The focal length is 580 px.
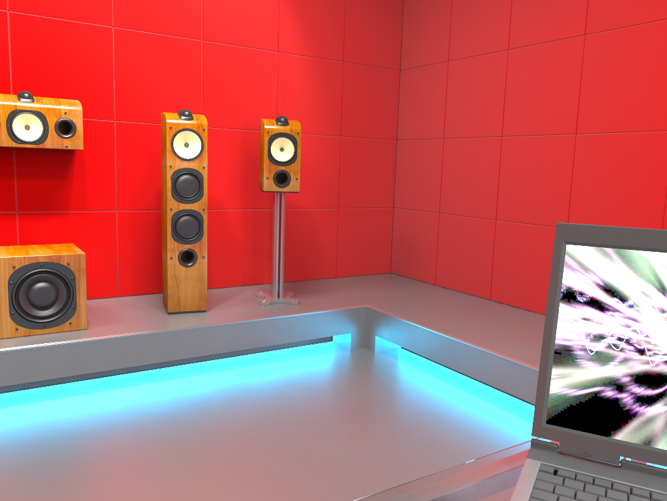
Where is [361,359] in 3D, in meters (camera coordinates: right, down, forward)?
(0.16, 0.60, 3.16)

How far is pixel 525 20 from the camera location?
3270mm

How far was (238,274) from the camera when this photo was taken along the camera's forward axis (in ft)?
12.3

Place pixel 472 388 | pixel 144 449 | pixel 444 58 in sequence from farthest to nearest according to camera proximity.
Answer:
pixel 444 58 → pixel 472 388 → pixel 144 449

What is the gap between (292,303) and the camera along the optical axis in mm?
3304

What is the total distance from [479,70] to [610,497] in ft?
11.0

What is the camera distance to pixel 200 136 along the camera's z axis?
293cm

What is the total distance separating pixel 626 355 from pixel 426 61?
362cm

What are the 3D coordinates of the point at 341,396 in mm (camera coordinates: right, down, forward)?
(37, 668, 2639)

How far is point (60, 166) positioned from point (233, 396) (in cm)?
158

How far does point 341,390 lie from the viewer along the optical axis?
8.91 ft

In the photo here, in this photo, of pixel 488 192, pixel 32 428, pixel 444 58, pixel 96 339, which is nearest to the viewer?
pixel 32 428

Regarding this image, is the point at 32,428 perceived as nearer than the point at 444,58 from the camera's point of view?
Yes

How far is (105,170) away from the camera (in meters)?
3.22

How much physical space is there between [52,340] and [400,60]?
2.99m

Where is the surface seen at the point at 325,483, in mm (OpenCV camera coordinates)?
(-27, 769, 1913)

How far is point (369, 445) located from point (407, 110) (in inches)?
105

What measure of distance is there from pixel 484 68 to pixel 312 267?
5.60ft

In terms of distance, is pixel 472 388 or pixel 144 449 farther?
pixel 472 388

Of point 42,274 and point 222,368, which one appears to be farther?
point 222,368

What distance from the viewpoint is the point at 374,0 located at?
4014 mm

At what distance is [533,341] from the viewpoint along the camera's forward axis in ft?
9.00

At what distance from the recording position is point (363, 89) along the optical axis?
4.06 meters
